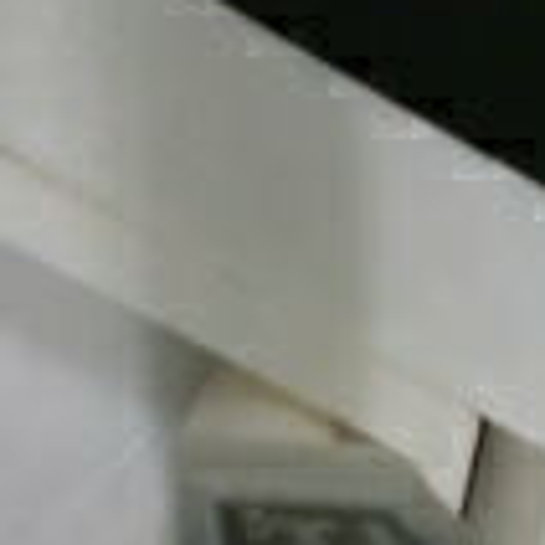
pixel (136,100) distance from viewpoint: 11 centimeters
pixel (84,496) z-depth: 15 centimeters
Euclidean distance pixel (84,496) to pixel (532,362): 8 centimeters
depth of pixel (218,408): 14 centimeters
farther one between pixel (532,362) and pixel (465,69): Pixel (465,69)
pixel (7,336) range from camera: 14 centimeters
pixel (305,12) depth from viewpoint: 14 centimeters
